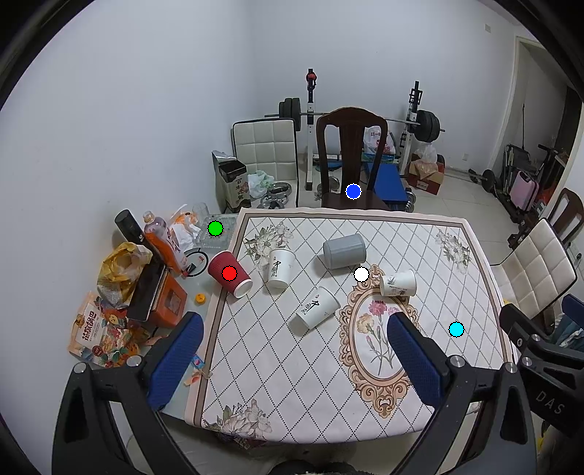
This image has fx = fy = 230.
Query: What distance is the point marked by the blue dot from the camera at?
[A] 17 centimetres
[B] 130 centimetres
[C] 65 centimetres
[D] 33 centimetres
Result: B
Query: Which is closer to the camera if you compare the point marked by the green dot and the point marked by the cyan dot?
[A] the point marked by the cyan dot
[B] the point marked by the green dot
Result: A
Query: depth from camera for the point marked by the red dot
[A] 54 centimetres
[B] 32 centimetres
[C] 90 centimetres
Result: A
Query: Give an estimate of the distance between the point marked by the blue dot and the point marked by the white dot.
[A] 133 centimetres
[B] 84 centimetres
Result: B
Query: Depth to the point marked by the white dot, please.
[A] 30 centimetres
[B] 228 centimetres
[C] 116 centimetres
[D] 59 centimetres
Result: D
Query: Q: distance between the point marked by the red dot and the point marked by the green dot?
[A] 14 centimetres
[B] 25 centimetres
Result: B
